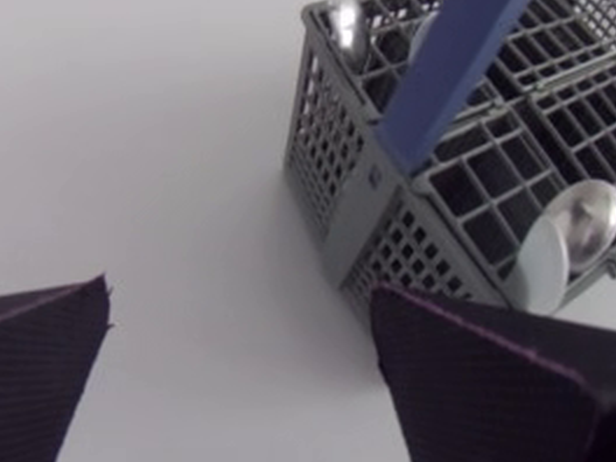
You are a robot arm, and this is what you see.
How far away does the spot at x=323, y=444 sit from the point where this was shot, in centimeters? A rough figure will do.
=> Approximately 24 cm
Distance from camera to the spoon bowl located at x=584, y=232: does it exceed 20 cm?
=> Nope
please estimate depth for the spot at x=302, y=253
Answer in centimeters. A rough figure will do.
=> Approximately 28 cm
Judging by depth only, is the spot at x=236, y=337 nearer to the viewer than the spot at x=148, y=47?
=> Yep
